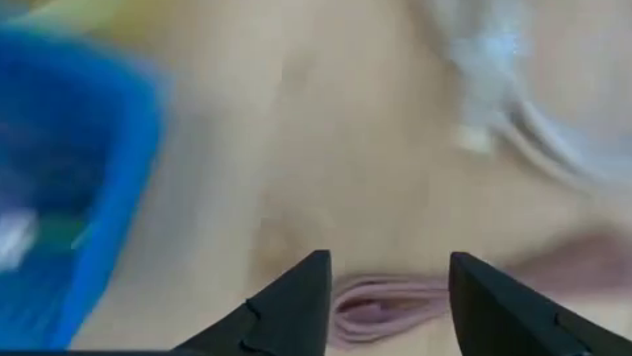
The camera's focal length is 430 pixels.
Looking through the camera, the surface at column 553, row 161 is about 19 centimeters away.
The surface at column 511, row 143 lies at a distance from the blue basket at pixel column 16, row 219 of about 22 centimeters.
As the crow flies, the surface at column 396, row 232 to the surface at column 237, row 239 is 7 centimeters.
